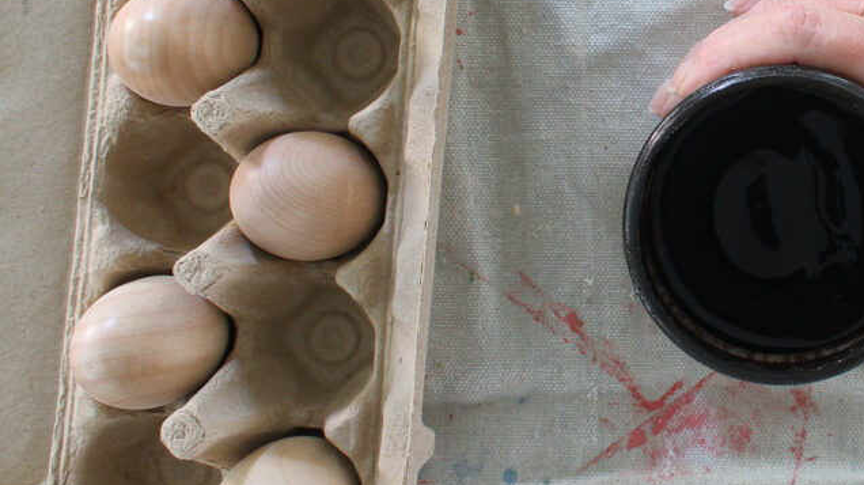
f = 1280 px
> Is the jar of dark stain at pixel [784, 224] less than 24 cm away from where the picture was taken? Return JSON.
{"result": false}
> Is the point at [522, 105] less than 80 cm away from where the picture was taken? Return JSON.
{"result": true}
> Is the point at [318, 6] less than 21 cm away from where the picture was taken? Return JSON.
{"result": false}
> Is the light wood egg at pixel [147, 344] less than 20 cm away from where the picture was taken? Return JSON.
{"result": false}
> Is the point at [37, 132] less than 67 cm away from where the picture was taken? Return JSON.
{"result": true}
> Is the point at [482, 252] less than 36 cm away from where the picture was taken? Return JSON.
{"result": false}
